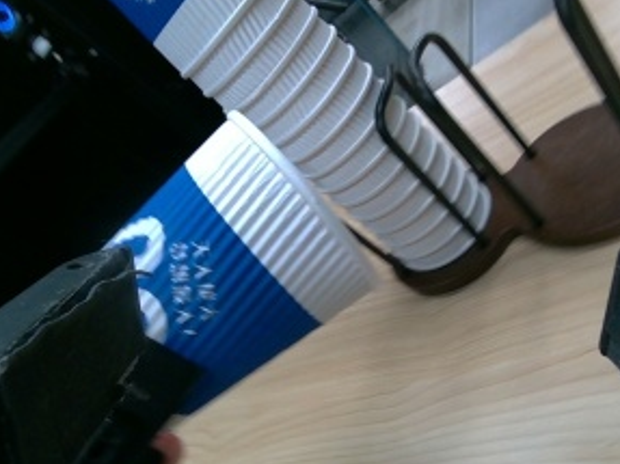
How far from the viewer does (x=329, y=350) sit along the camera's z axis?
384 mm

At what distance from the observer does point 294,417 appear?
1.201ft

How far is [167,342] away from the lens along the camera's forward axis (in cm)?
13.4

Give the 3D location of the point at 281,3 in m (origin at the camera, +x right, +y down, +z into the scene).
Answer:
(-0.014, -0.115, 0.237)

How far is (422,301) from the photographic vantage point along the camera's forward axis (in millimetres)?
335

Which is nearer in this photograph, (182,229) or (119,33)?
(182,229)

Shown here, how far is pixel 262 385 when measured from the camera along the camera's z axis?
1.402 feet

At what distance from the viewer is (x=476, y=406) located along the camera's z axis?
25.2cm

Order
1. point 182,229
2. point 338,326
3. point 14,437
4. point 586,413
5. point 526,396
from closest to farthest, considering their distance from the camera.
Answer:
1. point 14,437
2. point 182,229
3. point 586,413
4. point 526,396
5. point 338,326

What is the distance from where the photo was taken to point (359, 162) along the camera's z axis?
27.3 cm

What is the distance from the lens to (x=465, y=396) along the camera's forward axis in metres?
0.26

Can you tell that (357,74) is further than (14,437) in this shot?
Yes

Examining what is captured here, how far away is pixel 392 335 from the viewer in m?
0.34

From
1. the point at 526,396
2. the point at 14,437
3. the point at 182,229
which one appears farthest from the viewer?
the point at 526,396

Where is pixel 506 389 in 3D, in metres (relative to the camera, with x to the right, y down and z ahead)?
(0.105, 0.084, 0.245)

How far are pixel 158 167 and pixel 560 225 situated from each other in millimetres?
1270

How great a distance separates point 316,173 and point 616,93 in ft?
0.52

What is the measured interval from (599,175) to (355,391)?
8.31 inches

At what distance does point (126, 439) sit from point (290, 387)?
11.07 inches

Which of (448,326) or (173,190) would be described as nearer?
(173,190)

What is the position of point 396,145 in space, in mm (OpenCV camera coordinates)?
(49, -49, 263)

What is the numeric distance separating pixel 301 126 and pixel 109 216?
44.00 inches

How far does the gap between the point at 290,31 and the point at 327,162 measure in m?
0.07
